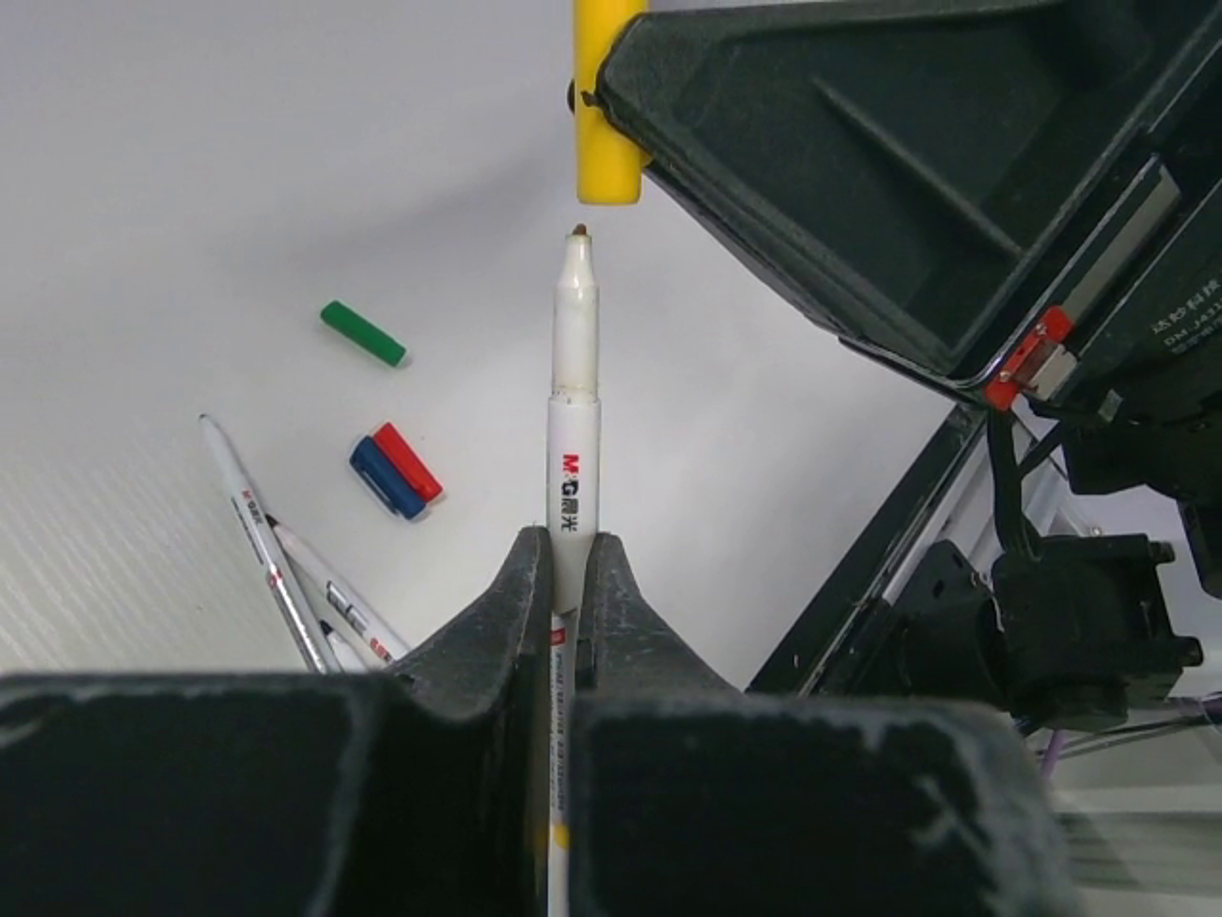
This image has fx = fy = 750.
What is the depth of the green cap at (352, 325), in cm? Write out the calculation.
Real span ≈ 4.4 cm
Edge pixels: (324, 307), (404, 360)
Apparent span = √((404 − 324)² + (360 − 307)²) = 96 px
Depth = focal length × real span ÷ apparent span = 750 × 4.4 ÷ 96 = 34.4 cm
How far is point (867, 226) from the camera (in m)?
0.130
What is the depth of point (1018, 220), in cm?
13.1
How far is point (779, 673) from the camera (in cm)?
41.3
